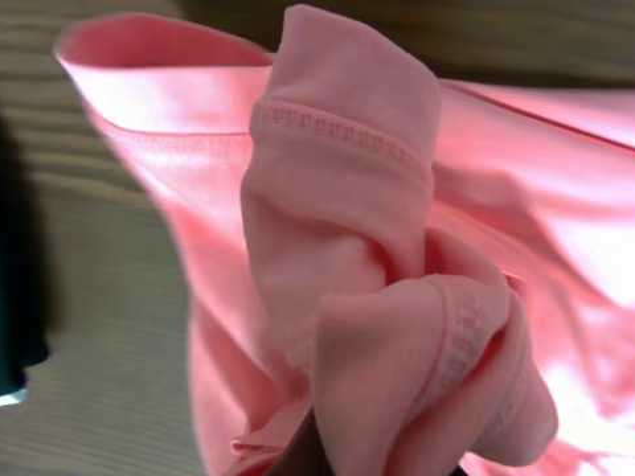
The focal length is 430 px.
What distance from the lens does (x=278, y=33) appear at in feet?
0.554

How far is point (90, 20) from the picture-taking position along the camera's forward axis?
0.187 metres

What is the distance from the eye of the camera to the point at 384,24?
15.8 centimetres

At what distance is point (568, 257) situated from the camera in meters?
0.166

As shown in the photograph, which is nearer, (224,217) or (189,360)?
(224,217)

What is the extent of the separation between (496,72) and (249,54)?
0.309ft

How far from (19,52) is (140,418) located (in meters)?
0.198

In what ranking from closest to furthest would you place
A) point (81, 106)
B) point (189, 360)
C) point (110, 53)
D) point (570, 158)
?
point (570, 158)
point (110, 53)
point (81, 106)
point (189, 360)

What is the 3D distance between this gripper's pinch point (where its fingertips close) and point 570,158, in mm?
124

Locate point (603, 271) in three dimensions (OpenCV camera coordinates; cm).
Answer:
(11.7, 1.4, 16.4)

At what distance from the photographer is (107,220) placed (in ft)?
0.717

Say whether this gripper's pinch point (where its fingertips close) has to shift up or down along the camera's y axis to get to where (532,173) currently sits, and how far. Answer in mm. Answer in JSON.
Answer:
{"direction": "up", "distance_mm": 59}

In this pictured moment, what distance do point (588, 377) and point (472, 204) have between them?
0.095 meters

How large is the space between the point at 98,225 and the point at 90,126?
0.156ft

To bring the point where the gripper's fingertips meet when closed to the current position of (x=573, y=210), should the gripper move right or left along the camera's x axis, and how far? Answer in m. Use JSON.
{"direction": "right", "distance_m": 0.092}

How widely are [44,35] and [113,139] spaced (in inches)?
1.99

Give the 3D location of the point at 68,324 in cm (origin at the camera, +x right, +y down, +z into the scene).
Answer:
(-13.5, 4.7, 24.8)

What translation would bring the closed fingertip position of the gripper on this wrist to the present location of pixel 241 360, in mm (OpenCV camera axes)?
(-46, 27, 124)

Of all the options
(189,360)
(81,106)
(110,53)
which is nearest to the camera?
(110,53)

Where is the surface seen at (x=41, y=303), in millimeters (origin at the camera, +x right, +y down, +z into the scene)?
(-148, 36, 247)

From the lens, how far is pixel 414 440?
2.46 inches

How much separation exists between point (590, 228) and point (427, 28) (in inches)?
3.93

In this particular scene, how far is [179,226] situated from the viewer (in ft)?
0.677

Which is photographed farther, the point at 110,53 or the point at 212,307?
the point at 212,307

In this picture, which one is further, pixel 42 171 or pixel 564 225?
pixel 42 171

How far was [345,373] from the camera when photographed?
7.1cm

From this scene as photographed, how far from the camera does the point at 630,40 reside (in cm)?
13.9
